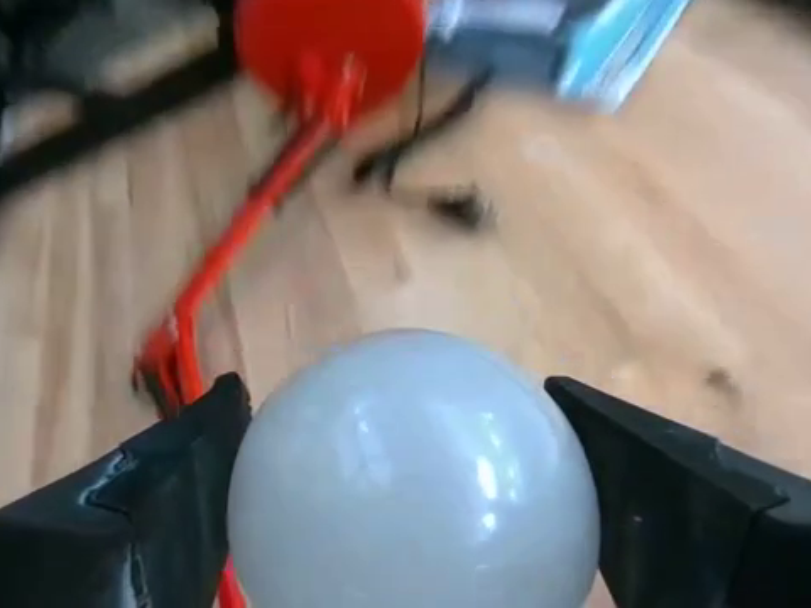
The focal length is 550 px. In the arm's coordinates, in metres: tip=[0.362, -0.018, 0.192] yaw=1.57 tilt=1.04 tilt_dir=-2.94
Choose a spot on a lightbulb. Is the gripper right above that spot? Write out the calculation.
Lightbulb: at (413, 473)
Going straight down, the gripper lands at: (402, 400)
Error right in the image ≈ 0.007 m
Error up in the image ≈ -0.025 m
Image right, in the arm's axes = (cos(yaw), sin(yaw)) = (cos(1.57), sin(1.57)) = (0.001, 1.000)
Image up, in the arm's axes = (-sin(yaw), cos(yaw)) = (-1.000, 0.001)
Move = error right × image right + error up × image up = 0.007 × (0.001, 1.000) + (-0.025) × (-1.000, 0.001) = (0.025, 0.007) m
Goal = tip + move = (0.362, -0.018) + (0.025, 0.007) = (0.387, -0.011) m
Distance to move = √(0.025² + 0.007²) = 0.026 m
Lined up (within 0.02 m)? 0.026 ≥ 0.02, so no
